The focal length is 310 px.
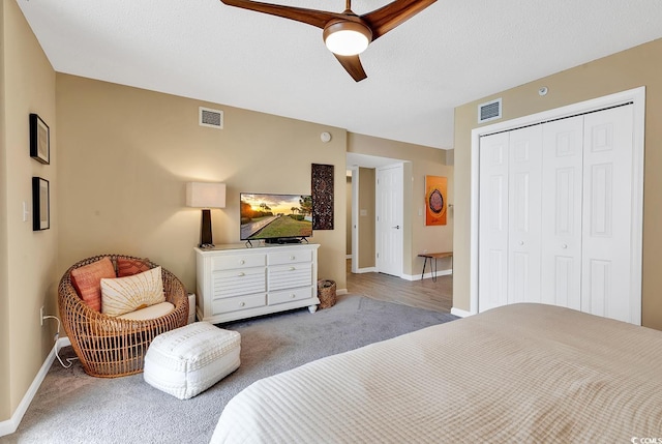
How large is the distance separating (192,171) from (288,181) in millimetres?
1174

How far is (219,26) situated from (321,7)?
2.34 ft

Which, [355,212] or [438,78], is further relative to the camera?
[355,212]

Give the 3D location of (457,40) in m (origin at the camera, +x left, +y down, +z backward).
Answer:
(-0.92, -1.32, -2.29)

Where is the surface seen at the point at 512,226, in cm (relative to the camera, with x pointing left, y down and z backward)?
(-186, 4, -323)

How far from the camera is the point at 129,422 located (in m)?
1.79

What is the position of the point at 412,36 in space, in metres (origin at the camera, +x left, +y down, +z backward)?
(-0.58, -1.33, -2.25)

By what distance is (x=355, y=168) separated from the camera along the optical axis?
20.3 feet

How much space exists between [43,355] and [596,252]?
4455 millimetres

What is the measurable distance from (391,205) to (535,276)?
131 inches

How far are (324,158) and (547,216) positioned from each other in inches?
107

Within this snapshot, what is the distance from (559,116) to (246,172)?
3.27m

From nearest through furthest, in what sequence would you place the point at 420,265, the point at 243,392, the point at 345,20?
the point at 243,392, the point at 345,20, the point at 420,265

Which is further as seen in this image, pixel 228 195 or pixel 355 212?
pixel 355 212

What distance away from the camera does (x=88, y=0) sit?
1.88 m

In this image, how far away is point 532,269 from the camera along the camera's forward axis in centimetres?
308

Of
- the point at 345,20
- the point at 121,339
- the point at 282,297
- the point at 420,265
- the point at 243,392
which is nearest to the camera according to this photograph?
the point at 243,392

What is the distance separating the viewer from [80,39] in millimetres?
2303

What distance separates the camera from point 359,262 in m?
6.42

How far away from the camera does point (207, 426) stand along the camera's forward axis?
1.76 m

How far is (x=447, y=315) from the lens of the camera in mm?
3734

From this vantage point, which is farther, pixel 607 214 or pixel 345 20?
pixel 607 214

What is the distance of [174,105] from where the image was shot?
3346 mm
